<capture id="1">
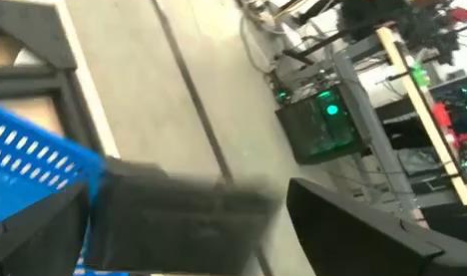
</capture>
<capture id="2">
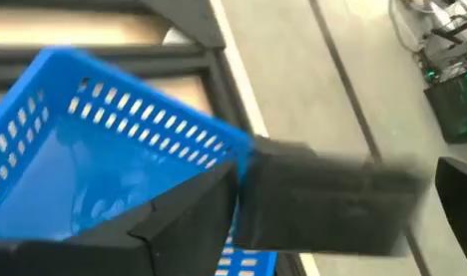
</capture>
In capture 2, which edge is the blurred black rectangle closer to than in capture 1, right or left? Right.
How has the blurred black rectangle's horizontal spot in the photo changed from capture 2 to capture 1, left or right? Left.
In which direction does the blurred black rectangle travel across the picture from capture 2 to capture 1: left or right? Left.
